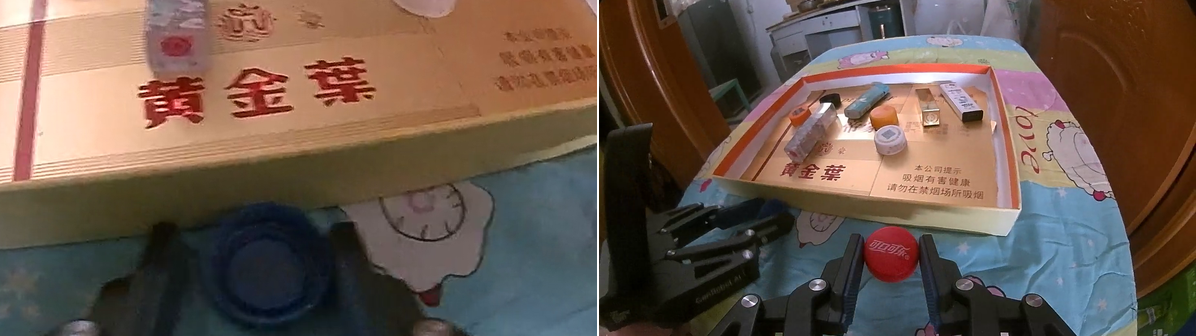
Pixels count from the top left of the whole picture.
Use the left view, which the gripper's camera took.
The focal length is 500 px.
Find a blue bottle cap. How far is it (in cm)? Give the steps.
Position in the image: (267, 272)
Edges: (205, 287), (330, 245)
Span in the image = √((330 - 205)² + (287 - 245)²) = 132 px
True span ≈ 3.1 cm
Distance = focal length × true span / span in the image = 500 × 3.1 / 132 = 11.7 cm
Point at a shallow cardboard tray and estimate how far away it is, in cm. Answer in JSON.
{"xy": [262, 190], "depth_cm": 11.8}
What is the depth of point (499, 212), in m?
0.135
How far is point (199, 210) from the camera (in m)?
0.119
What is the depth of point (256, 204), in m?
0.121
